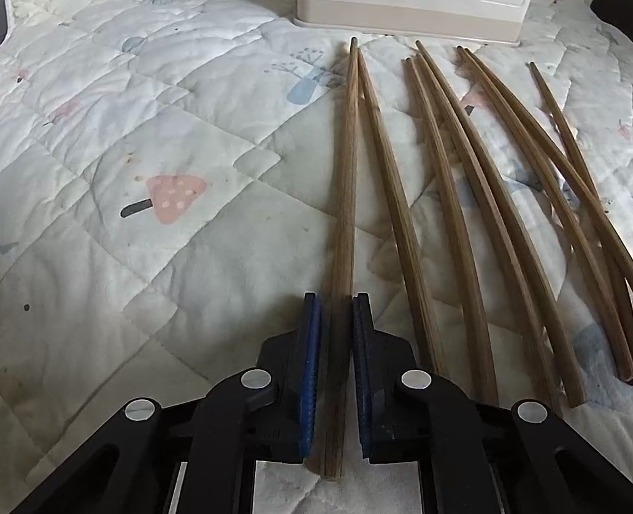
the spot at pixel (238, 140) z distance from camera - 170 mm
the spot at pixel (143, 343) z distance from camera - 119 mm
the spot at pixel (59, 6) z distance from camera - 272 mm
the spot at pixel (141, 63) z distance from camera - 207 mm
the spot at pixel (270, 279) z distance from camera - 135 mm
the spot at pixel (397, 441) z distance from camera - 70 mm
